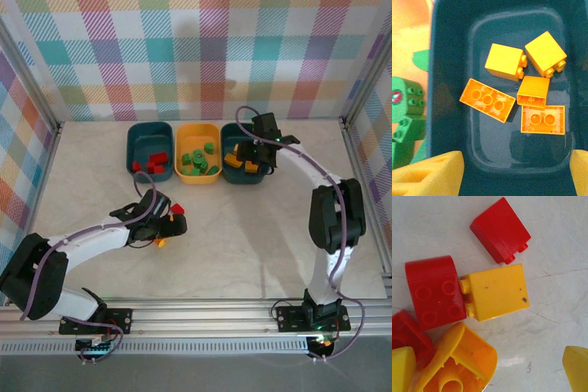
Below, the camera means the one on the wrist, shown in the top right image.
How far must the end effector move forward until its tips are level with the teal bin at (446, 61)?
11.8 cm
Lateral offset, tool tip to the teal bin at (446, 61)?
8.1 cm to the left
